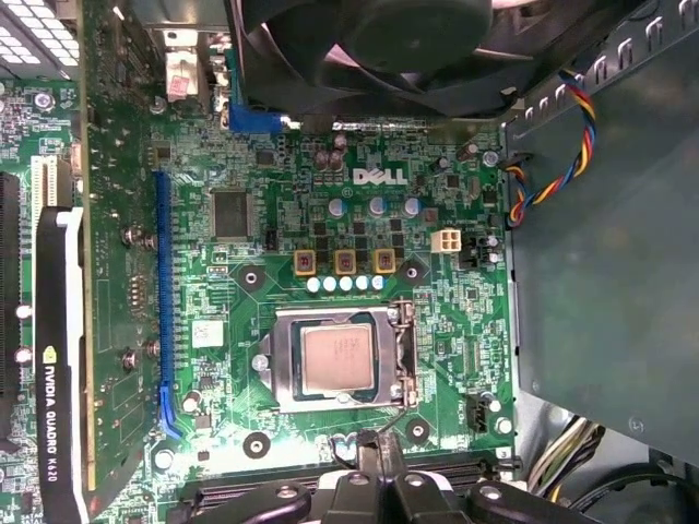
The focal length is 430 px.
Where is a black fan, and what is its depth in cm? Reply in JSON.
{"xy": [391, 46], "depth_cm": 11.0}
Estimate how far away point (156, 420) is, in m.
0.169
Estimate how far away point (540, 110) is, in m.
0.198
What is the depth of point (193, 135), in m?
0.194
